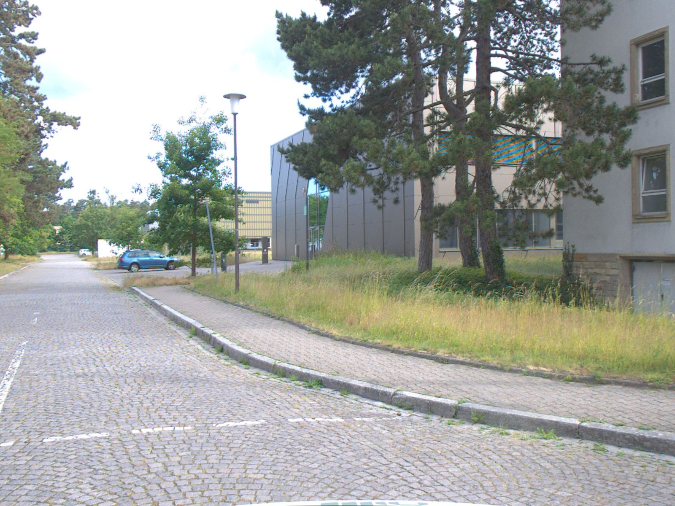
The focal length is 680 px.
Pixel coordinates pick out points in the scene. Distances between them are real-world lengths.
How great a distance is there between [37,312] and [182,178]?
14.5 metres

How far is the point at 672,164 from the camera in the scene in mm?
20871

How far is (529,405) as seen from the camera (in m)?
6.73

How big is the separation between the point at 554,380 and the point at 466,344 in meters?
1.80

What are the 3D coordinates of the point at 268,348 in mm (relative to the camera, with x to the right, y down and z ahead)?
(-1044, 1382, 10321)

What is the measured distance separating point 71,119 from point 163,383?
127ft

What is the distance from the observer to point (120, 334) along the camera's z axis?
12724 mm

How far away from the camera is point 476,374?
8.13 metres

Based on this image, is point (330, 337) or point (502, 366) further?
point (330, 337)

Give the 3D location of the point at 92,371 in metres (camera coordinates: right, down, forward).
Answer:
(-3.15, 1.45, 8.78)

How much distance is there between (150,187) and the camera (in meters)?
29.2

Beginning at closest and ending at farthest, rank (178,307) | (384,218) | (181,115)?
(178,307) → (181,115) → (384,218)

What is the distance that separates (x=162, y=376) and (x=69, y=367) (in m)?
1.56

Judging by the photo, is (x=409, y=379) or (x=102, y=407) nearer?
(x=102, y=407)

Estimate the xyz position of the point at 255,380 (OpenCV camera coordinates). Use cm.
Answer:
(-101, 149, 836)

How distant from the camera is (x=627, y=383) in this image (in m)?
7.43

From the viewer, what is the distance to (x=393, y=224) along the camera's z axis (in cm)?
3890

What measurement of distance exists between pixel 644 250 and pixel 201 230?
1680 cm

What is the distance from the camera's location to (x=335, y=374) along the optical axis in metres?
8.28

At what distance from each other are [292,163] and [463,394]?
53.5 feet

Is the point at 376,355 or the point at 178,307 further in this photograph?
the point at 178,307

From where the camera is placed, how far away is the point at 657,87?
24159mm

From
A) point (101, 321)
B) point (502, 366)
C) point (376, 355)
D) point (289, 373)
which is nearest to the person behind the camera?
point (502, 366)
